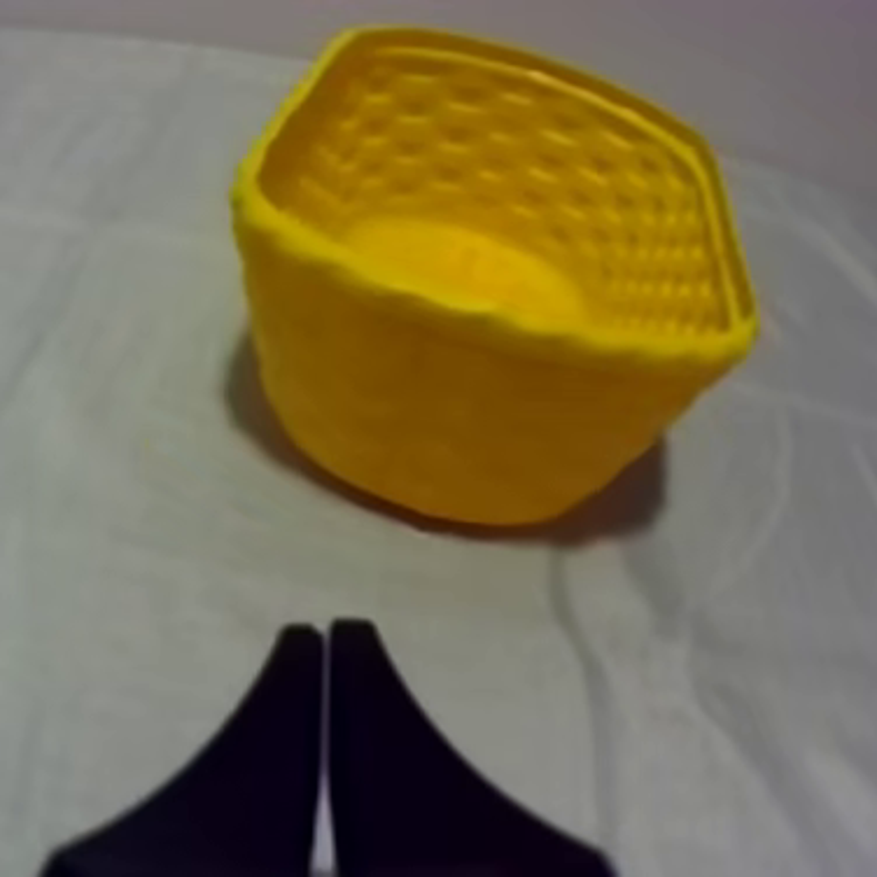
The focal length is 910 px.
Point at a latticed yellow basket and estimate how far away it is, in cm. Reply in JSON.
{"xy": [469, 267], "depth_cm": 44.9}
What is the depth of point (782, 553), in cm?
35.5
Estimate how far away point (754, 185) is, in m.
0.59
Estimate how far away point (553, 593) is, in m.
0.32
